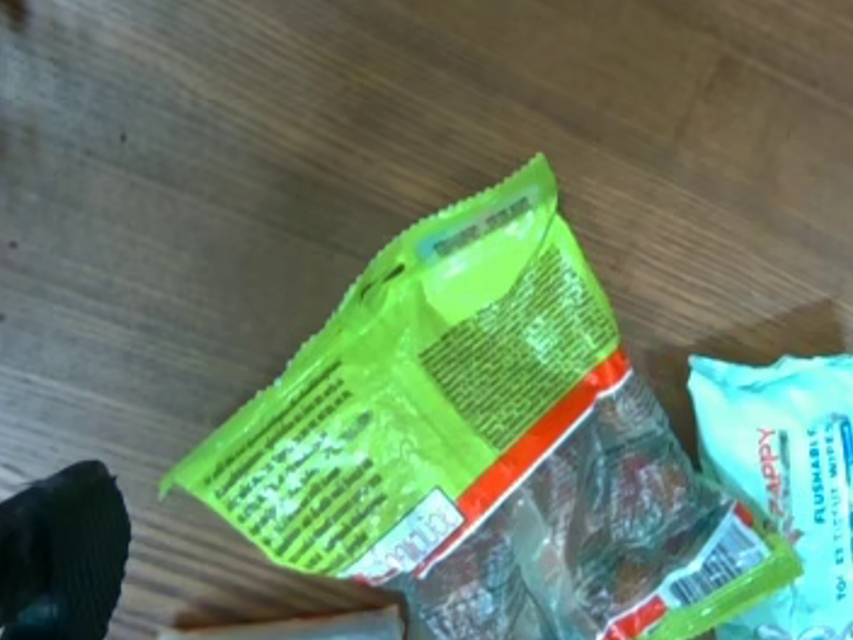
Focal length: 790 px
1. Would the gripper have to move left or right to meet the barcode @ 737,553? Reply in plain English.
From the hand's current position, the barcode @ 737,553 is to the right.
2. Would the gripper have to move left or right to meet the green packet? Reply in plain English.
From the hand's current position, the green packet is to the left.
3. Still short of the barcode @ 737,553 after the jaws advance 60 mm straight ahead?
yep
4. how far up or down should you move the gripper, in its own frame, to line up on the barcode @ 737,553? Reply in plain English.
The up/down offset of the barcode @ 737,553 from the tool axis, in the end effector's frame, is 136 mm down.
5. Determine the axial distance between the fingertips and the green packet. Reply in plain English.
The approach-axis offset between the TCP and the green packet is 101 mm.
